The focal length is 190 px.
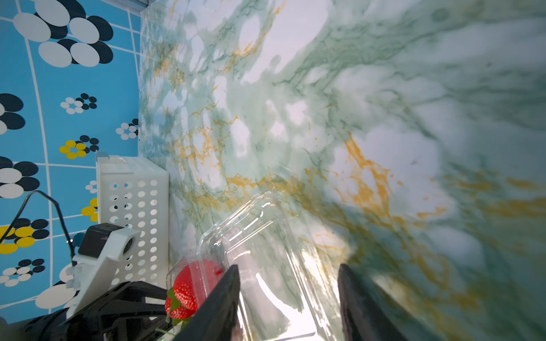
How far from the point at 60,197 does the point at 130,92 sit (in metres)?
0.315

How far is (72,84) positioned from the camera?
0.449 metres

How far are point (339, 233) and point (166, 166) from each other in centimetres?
30.8

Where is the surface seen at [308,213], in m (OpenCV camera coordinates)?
(0.014, 0.025, 0.109)

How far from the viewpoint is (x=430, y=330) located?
7.1 cm

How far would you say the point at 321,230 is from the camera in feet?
0.337

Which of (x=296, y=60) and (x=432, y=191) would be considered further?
(x=296, y=60)

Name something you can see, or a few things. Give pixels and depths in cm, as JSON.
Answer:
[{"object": "basket", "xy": [132, 192], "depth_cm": 27.1}]

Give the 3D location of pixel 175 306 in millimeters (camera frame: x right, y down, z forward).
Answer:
(-103, 124, 181)

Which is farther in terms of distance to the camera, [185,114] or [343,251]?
[185,114]

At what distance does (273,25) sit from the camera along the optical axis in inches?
5.01

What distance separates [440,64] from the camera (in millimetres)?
68

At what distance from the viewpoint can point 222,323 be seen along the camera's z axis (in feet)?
0.242

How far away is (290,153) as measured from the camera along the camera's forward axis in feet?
0.387

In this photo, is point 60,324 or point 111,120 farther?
point 111,120

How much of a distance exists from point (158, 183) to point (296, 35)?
28.1cm

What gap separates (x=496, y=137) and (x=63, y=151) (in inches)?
29.44

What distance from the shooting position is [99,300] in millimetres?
218
